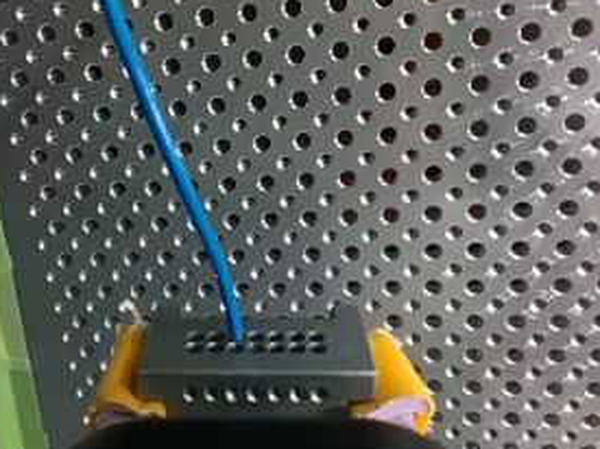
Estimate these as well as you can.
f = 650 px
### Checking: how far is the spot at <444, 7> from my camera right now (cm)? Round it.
29

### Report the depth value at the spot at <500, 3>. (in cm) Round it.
29

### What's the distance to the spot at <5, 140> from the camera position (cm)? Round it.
34

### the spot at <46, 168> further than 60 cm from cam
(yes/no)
No

